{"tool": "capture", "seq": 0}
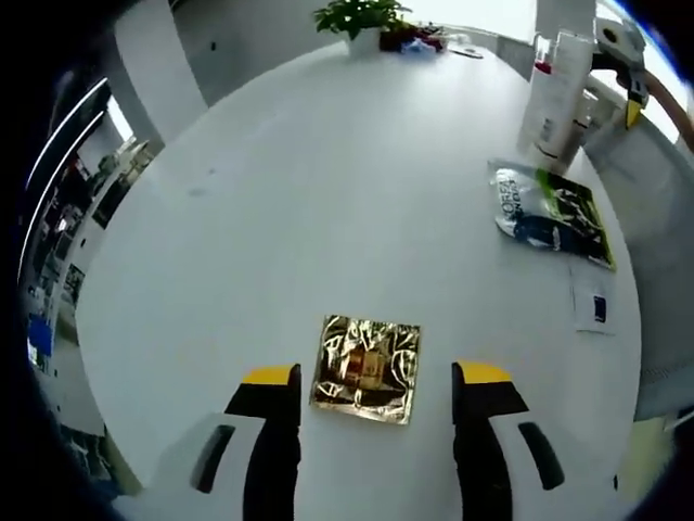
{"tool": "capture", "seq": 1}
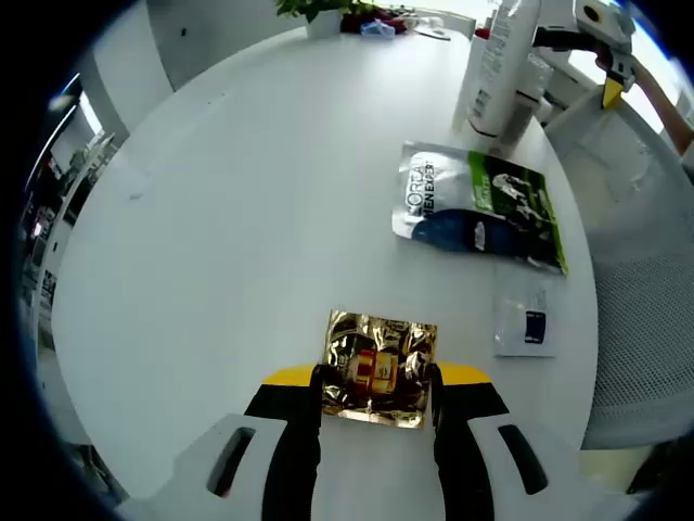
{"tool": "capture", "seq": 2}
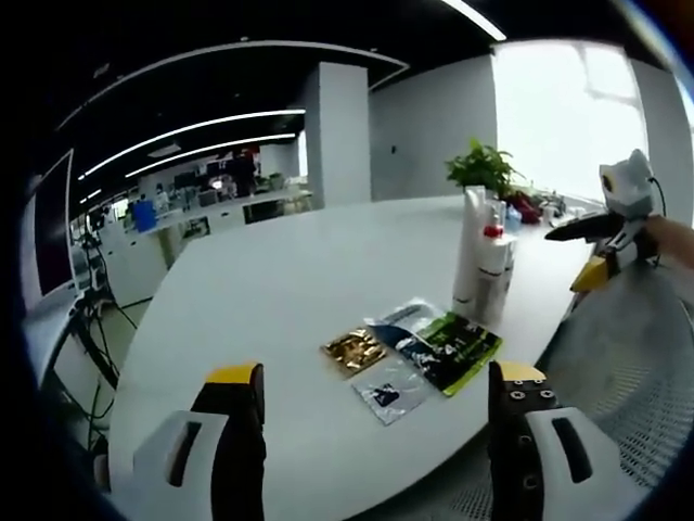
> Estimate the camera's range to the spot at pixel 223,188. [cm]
370.2 cm
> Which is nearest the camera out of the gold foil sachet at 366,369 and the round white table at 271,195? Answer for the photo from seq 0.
the gold foil sachet
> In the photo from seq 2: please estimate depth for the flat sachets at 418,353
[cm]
25.8 cm
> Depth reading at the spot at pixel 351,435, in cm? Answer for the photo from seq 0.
11.5 cm
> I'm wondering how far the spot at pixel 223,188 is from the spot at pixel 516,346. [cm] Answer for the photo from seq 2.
495.1 cm
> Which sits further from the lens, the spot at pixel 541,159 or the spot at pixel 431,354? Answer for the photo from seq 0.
the spot at pixel 541,159
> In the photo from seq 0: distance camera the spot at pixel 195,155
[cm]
33.2 cm
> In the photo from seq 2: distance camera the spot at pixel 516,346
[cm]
24.7 cm
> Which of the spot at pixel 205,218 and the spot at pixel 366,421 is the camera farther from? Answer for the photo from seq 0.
the spot at pixel 205,218
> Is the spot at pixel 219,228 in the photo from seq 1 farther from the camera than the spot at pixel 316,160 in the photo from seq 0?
no
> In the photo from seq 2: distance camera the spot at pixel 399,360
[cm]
25.2 cm
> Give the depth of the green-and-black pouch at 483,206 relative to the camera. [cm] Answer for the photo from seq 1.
16.5 cm
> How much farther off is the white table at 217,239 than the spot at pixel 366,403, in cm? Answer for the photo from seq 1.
4.8 cm
